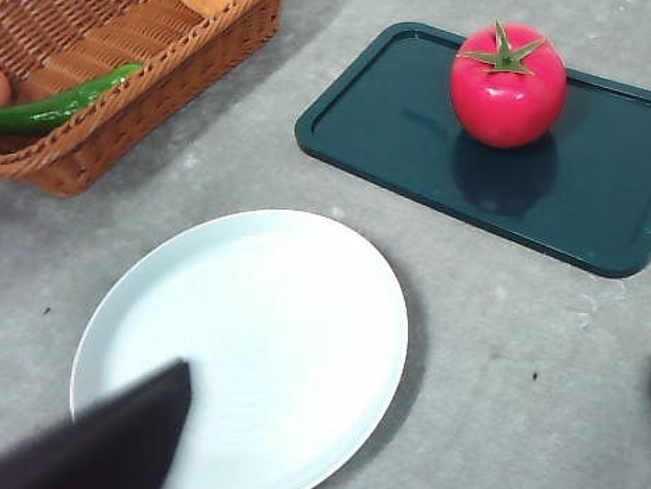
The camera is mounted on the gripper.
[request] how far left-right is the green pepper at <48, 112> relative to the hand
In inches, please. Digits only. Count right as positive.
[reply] -10.4
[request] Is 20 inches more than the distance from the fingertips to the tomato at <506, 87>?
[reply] yes
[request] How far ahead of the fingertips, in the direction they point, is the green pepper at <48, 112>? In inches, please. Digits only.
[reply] 13.6
